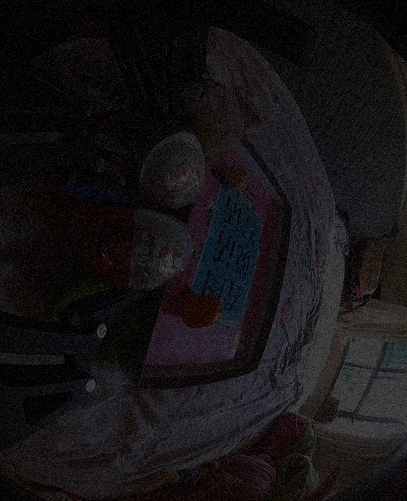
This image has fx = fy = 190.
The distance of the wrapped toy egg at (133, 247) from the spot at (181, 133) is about seven centimetres.
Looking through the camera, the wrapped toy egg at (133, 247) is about ten centimetres away.
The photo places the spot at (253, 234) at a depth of twenty-eight centimetres.
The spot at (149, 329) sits thirteen centimetres from the camera.
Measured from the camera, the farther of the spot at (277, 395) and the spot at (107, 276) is the spot at (277, 395).
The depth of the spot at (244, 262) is twenty-six centimetres.
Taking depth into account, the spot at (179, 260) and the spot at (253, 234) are twenty centimetres apart.
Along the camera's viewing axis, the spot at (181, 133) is ten centimetres out.
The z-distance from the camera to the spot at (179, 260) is eleven centimetres.
